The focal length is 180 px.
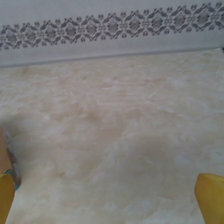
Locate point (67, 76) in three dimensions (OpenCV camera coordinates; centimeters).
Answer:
(-12.0, -9.5, 48.6)

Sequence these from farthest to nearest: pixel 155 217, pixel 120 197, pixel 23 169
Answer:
pixel 23 169 > pixel 120 197 > pixel 155 217

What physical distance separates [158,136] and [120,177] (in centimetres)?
10.1

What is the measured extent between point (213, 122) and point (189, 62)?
0.662ft

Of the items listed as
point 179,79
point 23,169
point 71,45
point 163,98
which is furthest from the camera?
point 71,45

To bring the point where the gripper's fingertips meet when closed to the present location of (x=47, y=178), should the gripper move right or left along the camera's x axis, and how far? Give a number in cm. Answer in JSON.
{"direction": "left", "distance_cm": 10.3}

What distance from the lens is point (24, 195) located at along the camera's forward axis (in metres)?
0.278

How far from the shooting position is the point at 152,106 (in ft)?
1.272

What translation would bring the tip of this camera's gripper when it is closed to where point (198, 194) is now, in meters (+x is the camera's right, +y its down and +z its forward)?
(0.047, 0.005, 0.000)

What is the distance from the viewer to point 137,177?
28.7cm

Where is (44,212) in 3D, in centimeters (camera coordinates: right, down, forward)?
(-9.8, 14.6, 25.9)

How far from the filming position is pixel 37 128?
36.9 cm

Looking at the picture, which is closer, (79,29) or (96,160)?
(96,160)

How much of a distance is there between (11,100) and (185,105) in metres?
0.402

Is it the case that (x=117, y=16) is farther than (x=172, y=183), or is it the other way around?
(x=117, y=16)

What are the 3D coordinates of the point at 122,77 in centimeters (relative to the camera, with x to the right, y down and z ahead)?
(2.5, -8.6, 46.3)

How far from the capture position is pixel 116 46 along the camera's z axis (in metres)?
0.550

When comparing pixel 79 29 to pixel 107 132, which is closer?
pixel 107 132

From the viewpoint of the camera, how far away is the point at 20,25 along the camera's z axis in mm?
502

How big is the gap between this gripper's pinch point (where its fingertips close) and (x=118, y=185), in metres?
0.202

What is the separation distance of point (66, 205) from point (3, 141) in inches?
5.80

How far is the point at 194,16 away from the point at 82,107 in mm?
385

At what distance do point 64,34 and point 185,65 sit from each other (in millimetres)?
345

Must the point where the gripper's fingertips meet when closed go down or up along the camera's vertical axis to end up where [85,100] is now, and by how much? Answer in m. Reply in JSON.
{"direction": "up", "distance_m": 0.062}

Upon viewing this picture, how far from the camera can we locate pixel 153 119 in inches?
14.29

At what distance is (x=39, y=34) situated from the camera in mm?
522

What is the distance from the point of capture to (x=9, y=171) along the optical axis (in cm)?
26.4
